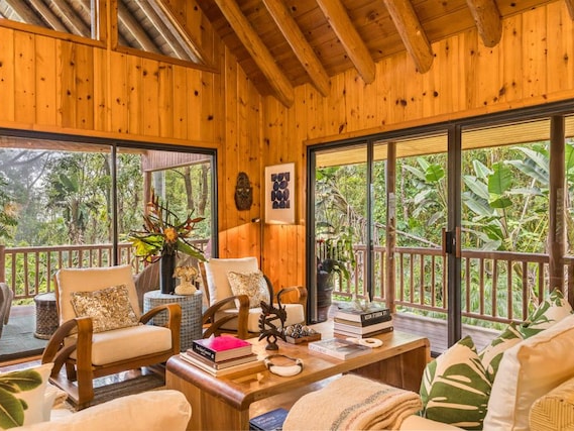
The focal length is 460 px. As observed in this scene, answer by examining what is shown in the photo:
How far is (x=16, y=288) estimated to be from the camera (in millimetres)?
4412

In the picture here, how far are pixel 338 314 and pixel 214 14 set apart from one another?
401cm

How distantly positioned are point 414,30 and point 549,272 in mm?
2266

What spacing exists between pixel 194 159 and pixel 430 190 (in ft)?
9.13

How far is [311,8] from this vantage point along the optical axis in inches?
184

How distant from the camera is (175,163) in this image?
542 centimetres

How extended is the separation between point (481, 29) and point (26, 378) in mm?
3829

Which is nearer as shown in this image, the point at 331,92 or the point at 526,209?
the point at 526,209

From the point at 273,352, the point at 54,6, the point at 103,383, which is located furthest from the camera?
the point at 54,6

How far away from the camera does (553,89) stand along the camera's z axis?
11.3 ft

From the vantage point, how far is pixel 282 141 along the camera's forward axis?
5777 millimetres

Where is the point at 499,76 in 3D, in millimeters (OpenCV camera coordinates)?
(1718, -1124, 3746)

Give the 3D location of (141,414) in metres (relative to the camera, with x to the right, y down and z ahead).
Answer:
(-0.35, 0.48, 1.11)

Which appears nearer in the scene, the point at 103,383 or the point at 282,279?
the point at 103,383

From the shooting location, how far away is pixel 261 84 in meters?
5.83

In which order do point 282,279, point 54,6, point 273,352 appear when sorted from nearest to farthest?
point 273,352 → point 54,6 → point 282,279

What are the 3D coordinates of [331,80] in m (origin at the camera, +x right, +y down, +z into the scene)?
(0.50, -1.51, 5.17)

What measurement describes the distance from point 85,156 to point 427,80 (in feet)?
11.3

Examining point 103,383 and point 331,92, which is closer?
point 103,383

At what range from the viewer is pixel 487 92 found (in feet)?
12.5

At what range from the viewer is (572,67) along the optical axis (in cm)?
335

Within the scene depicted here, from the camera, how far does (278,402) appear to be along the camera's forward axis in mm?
3129

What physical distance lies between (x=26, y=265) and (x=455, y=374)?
4200 millimetres
